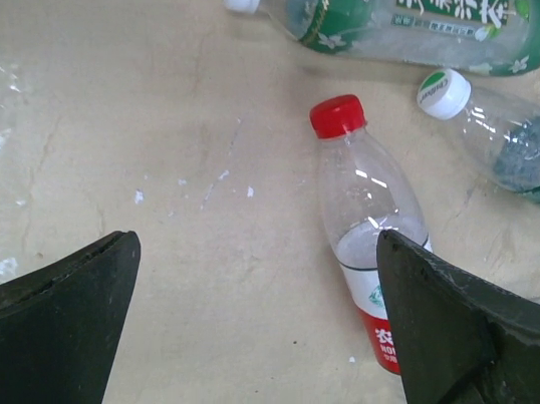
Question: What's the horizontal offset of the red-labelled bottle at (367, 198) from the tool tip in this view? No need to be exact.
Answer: 6 centimetres to the right

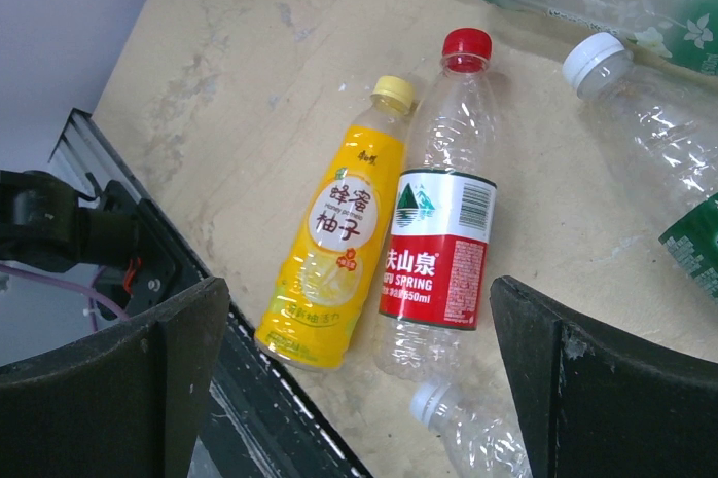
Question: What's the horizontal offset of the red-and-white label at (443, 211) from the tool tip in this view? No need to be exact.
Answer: 5 centimetres to the right

